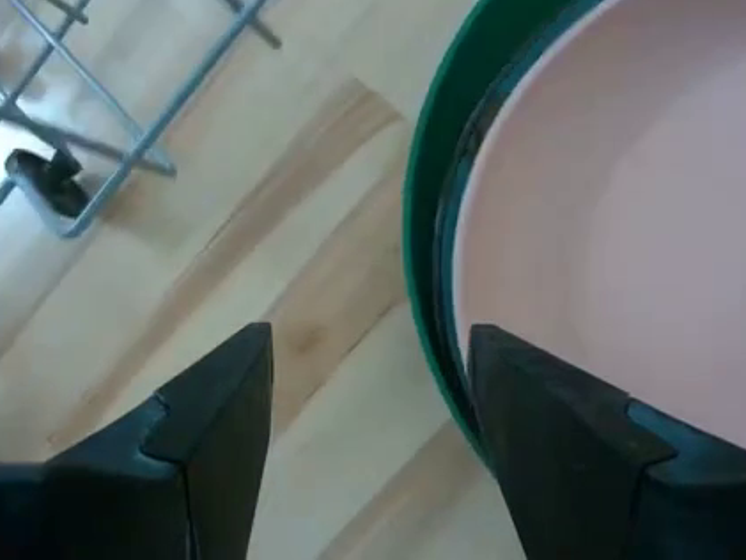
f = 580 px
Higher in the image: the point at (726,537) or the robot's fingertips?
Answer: the robot's fingertips
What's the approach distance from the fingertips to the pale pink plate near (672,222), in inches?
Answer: about 2.9 inches
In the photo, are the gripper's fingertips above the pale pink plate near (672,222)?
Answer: no
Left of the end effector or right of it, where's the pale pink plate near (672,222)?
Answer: right
